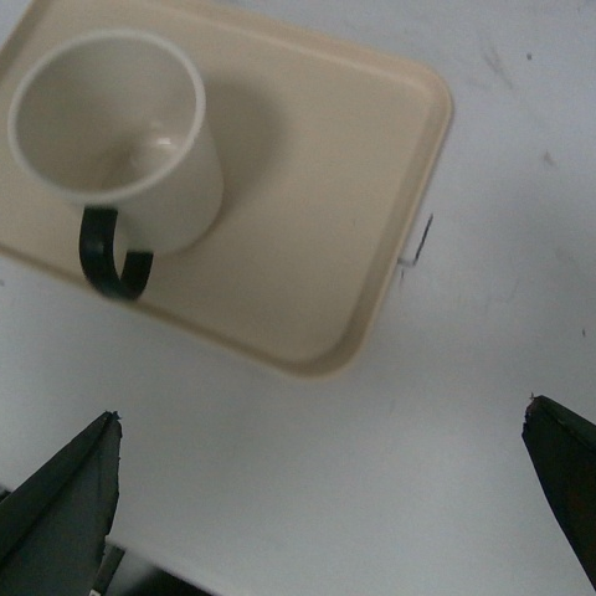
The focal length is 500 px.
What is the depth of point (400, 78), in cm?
32.5
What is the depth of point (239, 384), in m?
0.284
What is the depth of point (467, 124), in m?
0.318
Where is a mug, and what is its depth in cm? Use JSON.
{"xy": [107, 124], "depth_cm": 30.1}
